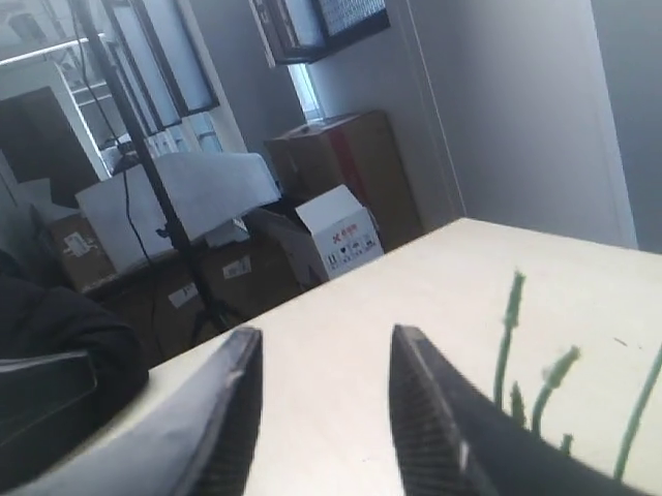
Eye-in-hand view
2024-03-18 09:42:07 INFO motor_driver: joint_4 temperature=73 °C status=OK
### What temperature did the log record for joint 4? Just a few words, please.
73 °C

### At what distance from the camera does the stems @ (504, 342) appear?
512 millimeters

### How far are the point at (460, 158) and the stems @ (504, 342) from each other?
1055 millimeters

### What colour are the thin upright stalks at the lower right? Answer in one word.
Green

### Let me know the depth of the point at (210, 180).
2394 millimeters

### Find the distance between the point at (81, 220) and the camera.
2243 millimeters

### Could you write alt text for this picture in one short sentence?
A tilted view past two dark gripper fingers to a pale tabletop, with cardboard boxes in the background.

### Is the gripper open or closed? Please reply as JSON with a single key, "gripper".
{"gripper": "open"}

